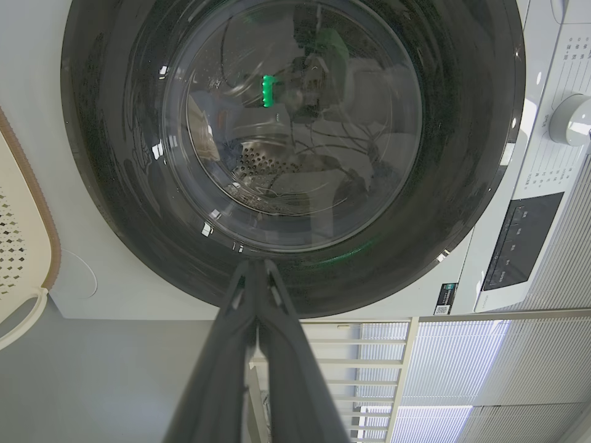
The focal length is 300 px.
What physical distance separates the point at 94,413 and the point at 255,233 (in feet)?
1.942

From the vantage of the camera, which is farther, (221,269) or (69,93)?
(221,269)

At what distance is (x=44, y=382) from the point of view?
0.476m

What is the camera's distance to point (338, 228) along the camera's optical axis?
390 millimetres

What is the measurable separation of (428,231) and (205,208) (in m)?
0.270

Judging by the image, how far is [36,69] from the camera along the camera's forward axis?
29.0 centimetres

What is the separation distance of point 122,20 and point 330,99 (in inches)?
8.83

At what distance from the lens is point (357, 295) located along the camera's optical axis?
39.2 cm

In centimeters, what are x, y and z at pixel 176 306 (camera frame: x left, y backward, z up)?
(19.2, -47.1, -13.9)

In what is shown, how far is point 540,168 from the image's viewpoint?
0.360m

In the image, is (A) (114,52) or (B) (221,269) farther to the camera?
(B) (221,269)

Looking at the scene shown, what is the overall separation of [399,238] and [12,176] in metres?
0.476

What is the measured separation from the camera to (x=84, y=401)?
574 millimetres

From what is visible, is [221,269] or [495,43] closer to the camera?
[495,43]

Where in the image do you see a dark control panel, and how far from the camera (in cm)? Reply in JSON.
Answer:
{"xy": [524, 240], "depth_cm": 41.2}

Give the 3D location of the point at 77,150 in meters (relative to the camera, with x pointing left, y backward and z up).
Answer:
(0.238, -0.299, 0.078)

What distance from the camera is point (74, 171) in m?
0.353

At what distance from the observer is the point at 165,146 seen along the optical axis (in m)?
0.335

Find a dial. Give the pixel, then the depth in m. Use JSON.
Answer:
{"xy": [576, 120], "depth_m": 0.318}
